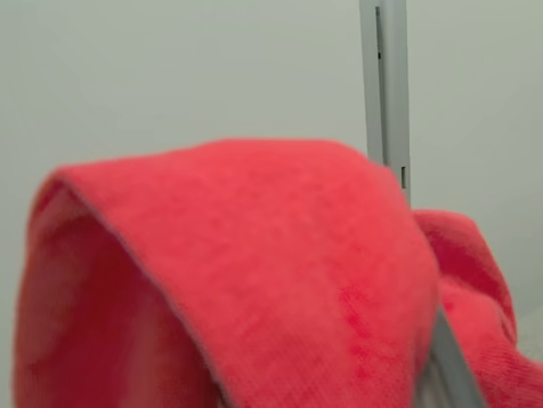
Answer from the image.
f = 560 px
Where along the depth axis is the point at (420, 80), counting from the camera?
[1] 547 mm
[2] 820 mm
[2] 820 mm
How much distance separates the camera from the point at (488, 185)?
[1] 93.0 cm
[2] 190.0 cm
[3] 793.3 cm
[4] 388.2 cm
[1] 93.0 cm
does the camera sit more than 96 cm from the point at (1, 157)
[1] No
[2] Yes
[1] No
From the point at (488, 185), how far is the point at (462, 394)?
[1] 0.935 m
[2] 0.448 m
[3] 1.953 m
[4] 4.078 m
[1] 0.935 m
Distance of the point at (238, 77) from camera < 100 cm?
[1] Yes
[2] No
[1] Yes
